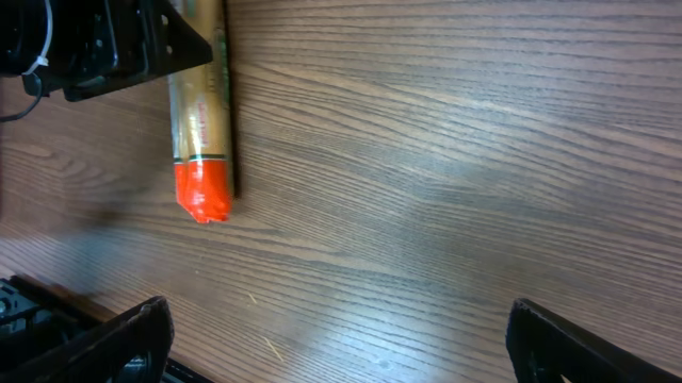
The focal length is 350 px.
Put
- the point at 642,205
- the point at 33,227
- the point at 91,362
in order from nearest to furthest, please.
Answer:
the point at 91,362 → the point at 642,205 → the point at 33,227

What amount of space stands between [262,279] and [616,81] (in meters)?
0.36

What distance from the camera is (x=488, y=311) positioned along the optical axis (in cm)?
29.7

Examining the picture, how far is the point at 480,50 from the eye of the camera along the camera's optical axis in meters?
0.28

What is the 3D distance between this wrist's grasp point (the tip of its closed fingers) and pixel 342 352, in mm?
282

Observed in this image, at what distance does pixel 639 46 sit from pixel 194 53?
0.34 metres

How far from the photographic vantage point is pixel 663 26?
0.799ft

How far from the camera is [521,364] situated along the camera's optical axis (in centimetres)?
8.8

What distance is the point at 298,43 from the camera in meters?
0.34

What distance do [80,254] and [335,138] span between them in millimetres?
401

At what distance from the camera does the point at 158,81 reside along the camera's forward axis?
40.1cm

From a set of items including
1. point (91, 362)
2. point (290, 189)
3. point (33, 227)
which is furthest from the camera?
point (33, 227)

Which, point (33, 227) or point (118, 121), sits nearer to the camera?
point (118, 121)

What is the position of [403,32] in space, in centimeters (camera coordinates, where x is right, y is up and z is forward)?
(5.8, 13.9, 30.4)

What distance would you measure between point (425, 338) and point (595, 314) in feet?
0.45

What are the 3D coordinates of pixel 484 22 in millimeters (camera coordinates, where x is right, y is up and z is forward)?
(120, 137, 282)

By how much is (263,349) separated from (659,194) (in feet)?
1.25

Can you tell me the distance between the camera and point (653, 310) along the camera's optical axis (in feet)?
0.84

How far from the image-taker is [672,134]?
0.25 m

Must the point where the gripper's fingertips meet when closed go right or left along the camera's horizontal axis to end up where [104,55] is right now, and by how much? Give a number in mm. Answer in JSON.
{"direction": "left", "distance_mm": 151}

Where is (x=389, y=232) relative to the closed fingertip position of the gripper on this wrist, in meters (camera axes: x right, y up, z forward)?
(0.048, -0.005, 0.227)

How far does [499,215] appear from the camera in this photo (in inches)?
11.35

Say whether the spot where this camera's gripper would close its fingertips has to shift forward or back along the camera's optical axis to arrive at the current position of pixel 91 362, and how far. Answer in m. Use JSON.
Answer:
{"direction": "back", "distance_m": 0.029}

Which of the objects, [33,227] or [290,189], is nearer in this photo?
[290,189]

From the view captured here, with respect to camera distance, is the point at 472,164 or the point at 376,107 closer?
the point at 472,164

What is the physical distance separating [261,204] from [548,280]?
0.27m

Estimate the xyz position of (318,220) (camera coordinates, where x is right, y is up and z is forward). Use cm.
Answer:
(-1.9, -3.1, 34.5)
